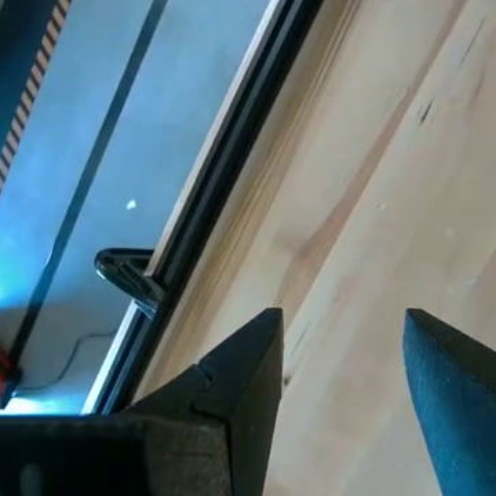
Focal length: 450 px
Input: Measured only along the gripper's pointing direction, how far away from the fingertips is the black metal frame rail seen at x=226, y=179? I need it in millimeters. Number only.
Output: 239
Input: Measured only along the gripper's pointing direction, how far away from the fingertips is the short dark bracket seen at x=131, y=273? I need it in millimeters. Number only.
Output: 226
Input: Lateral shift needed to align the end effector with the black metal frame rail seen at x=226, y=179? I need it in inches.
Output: 2.9 left
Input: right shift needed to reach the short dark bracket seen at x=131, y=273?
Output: No.
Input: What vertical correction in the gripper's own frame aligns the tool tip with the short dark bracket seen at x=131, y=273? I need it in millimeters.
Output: 80 down
